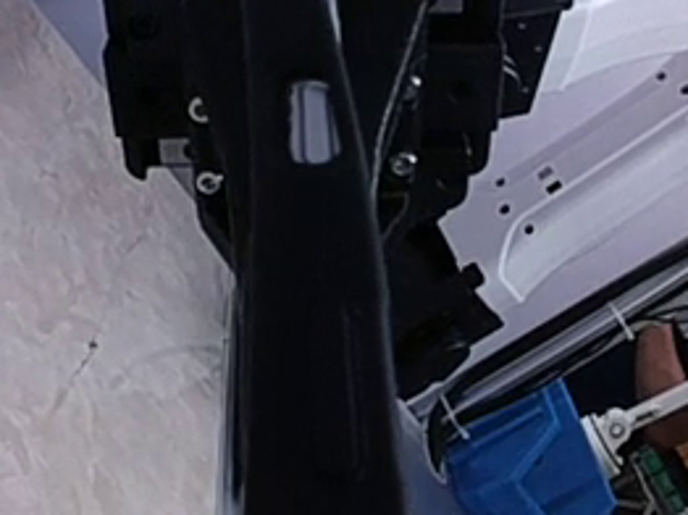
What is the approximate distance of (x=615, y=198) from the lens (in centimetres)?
53.1

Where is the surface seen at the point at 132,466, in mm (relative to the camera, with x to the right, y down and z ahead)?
(-91, 93, 395)

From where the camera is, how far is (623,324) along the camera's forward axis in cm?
81.2

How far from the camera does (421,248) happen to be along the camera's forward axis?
0.528 metres

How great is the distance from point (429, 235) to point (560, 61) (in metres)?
0.180

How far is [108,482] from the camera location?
0.370 m

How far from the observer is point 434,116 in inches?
9.26

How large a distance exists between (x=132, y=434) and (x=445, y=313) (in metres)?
0.198

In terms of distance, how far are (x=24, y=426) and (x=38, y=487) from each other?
0.026 metres

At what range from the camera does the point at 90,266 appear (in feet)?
1.502

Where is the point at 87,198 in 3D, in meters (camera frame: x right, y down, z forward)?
(-0.141, -0.031, 0.499)

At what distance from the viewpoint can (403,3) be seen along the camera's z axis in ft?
0.664

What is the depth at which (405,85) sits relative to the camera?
19.6cm

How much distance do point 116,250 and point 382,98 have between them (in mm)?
338

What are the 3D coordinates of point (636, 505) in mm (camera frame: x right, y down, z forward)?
(1263, 1093, 3815)

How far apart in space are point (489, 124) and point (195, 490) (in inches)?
10.40

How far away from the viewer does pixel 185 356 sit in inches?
19.91
